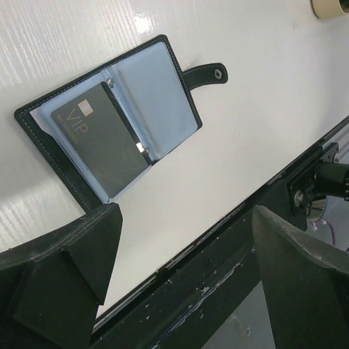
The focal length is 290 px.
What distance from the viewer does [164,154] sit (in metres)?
0.288

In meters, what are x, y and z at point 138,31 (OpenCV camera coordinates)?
(-0.033, -0.131, 0.263)

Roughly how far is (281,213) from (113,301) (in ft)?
1.008

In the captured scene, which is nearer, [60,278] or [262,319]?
[60,278]

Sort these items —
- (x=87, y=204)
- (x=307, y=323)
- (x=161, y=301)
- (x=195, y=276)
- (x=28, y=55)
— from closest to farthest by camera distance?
(x=307, y=323) → (x=28, y=55) → (x=87, y=204) → (x=161, y=301) → (x=195, y=276)

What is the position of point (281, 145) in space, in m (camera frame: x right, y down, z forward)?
(0.169, -0.047, 0.440)

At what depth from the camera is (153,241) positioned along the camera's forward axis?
307 millimetres

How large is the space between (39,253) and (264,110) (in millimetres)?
376

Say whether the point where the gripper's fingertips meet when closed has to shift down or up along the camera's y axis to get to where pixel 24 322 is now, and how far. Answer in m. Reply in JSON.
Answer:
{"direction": "down", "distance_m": 0.018}

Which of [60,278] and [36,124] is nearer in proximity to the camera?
[60,278]

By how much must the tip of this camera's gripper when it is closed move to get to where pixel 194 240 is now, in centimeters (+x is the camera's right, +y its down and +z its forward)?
(1.9, 6.3, 19.8)

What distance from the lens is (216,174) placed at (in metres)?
0.354

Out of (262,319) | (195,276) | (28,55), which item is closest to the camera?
(28,55)

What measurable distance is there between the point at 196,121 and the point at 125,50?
10.4 centimetres

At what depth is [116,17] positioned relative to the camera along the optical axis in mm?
248

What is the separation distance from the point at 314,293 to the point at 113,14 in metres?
0.259

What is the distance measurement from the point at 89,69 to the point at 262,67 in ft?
0.807

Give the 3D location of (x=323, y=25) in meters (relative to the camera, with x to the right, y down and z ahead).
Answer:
(0.257, -0.258, 0.473)

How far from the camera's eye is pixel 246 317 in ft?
1.443

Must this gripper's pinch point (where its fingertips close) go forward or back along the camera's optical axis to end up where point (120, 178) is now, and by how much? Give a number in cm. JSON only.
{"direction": "forward", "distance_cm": 10.9}

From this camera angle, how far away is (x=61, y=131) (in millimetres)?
221

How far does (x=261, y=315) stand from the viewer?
0.468 m

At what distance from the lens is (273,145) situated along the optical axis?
427 mm

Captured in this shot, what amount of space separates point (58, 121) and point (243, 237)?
29.7 centimetres

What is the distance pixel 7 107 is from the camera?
0.685 ft

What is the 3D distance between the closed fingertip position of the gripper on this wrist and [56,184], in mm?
134

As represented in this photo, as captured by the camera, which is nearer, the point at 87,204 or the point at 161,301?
the point at 87,204
